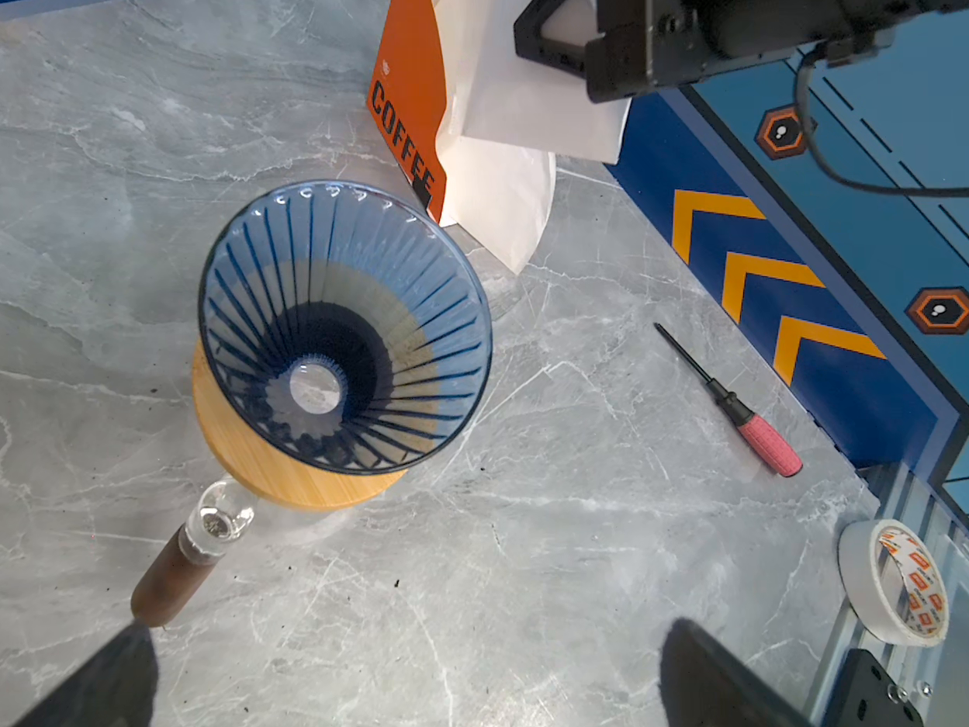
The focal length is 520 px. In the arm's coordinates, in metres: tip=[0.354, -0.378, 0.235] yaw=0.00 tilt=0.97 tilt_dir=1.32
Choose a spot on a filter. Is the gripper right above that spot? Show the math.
Filter: at (541, 112)
Spot straight below the gripper: (265, 638)
Gap right in the image ≈ 0.094 m
Gap up in the image ≈ 0.227 m
Image right, in the arm's axes = (cos(yaw), sin(yaw)) = (cos(0.00), sin(0.00)) = (1.000, 0.000)
Image up, in the arm's axes = (-sin(yaw), cos(yaw)) = (0.000, 1.000)
Move = gap right × image right + gap up × image up = 0.094 × (1.000, 0.000) + 0.227 × (0.000, 1.000) = (0.094, 0.227) m
Goal = tip + move = (0.354, -0.378) + (0.094, 0.227) = (0.448, -0.151) m
Distance to move = √(0.094² + 0.227²) = 0.246 m
Lined up (within 0.02 m)? 0.246 ≥ 0.02, so no
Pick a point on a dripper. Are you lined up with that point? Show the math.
Dripper: at (343, 325)
Spot straight below the gripper: (265, 638)
Gap right in the image ≈ 0.005 m
Gap up in the image ≈ 0.112 m
Image right, in the arm's axes = (cos(yaw), sin(yaw)) = (cos(0.00), sin(0.00)) = (1.000, 0.000)
Image up, in the arm's axes = (-sin(yaw), cos(yaw)) = (0.000, 1.000)
Move = gap right × image right + gap up × image up = 0.005 × (1.000, 0.000) + 0.112 × (0.000, 1.000) = (0.005, 0.112) m
Goal = tip + move = (0.354, -0.378) + (0.005, 0.112) = (0.359, -0.266) m
Distance to move = √(0.005² + 0.112²) = 0.112 m
Lined up (within 0.02 m)? 0.112 ≥ 0.02, so no
